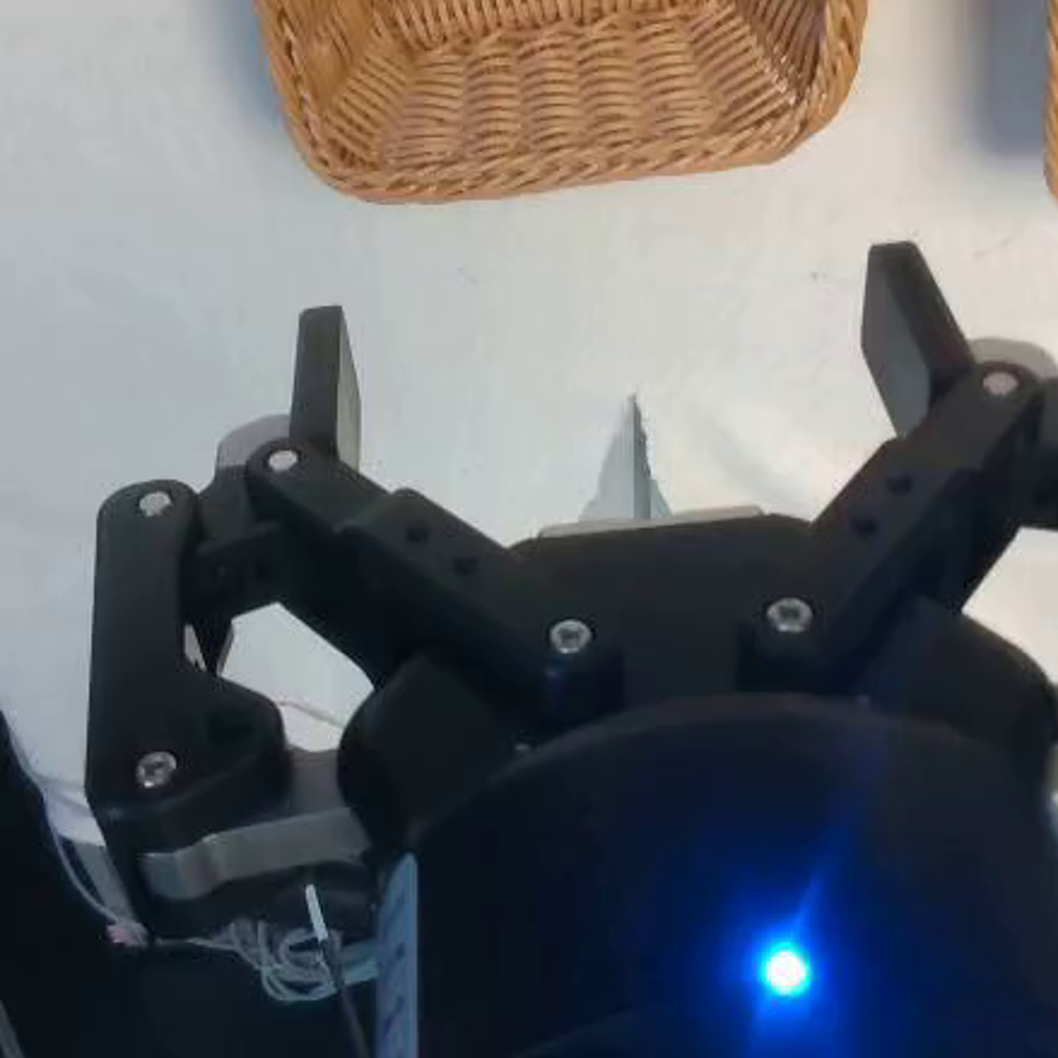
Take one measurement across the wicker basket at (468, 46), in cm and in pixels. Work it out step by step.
Real size: about 19.7 cm
Edges: (268, 50), (856, 50)
Size in pixels = 856 - 268 = 588 px
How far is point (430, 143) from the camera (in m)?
0.54
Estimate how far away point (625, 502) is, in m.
0.74
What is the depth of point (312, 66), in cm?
51.4
